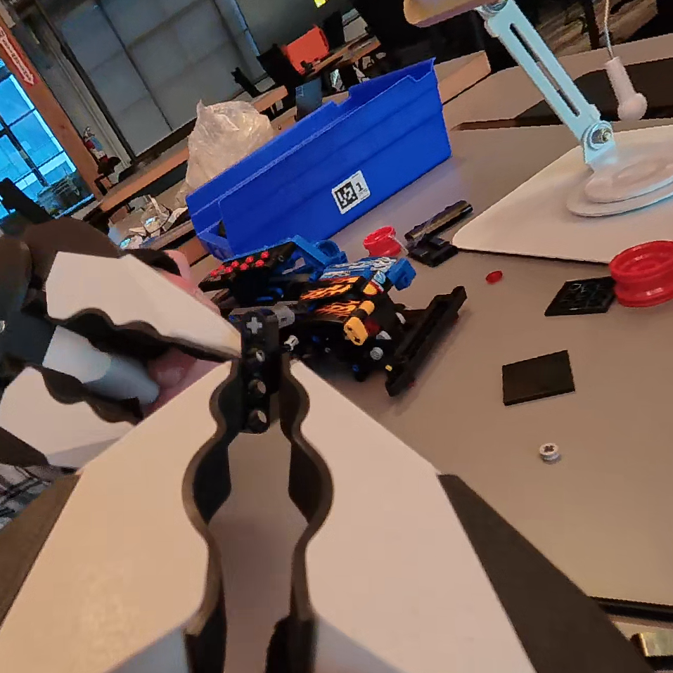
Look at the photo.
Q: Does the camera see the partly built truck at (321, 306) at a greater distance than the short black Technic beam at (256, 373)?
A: yes
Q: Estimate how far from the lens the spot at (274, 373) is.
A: It's roughly 0.141 m from the lens.
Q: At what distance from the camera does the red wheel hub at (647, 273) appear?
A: Maybe 0.313 m.
